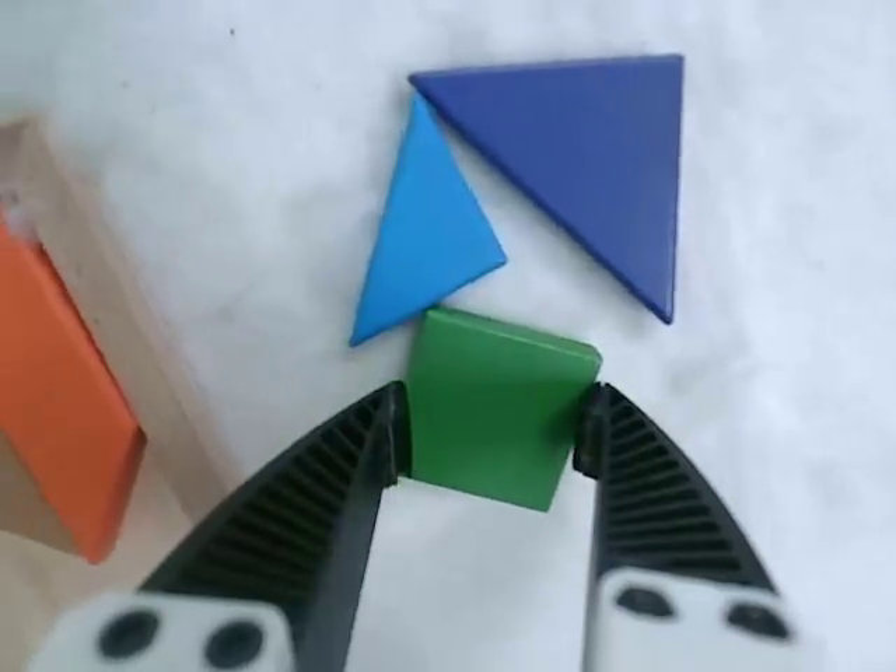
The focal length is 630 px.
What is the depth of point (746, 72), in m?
0.114
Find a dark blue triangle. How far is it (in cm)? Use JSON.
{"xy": [588, 133], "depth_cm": 11.2}
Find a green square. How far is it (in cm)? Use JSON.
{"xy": [497, 370], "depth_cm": 12.4}
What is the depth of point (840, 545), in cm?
13.4
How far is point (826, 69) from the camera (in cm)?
11.3
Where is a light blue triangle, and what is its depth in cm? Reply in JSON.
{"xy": [427, 231], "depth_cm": 11.8}
